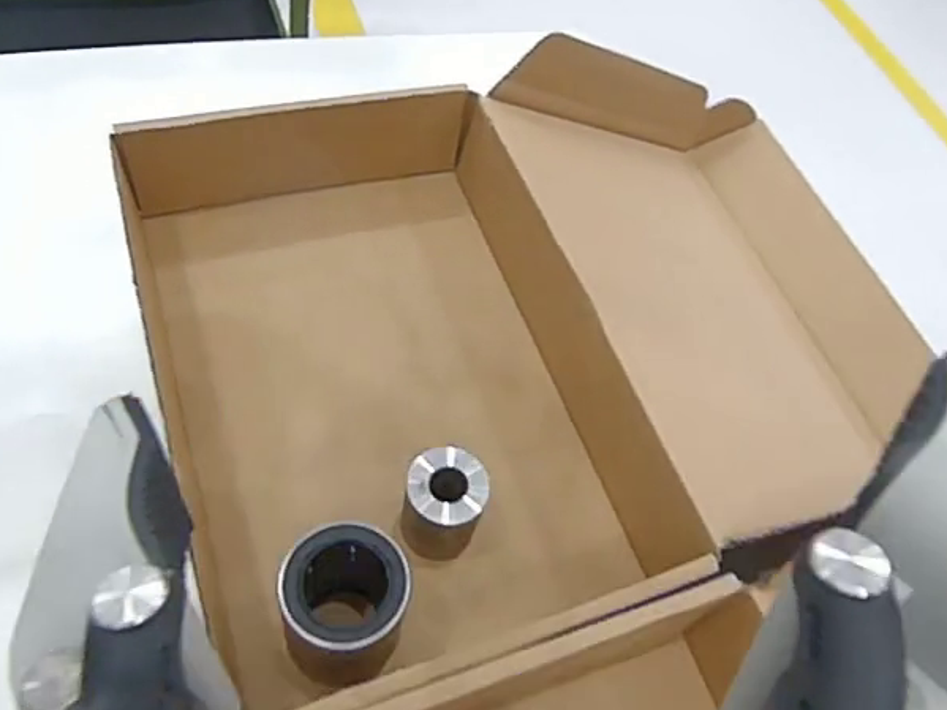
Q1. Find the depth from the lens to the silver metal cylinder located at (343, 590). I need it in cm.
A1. 32.3cm

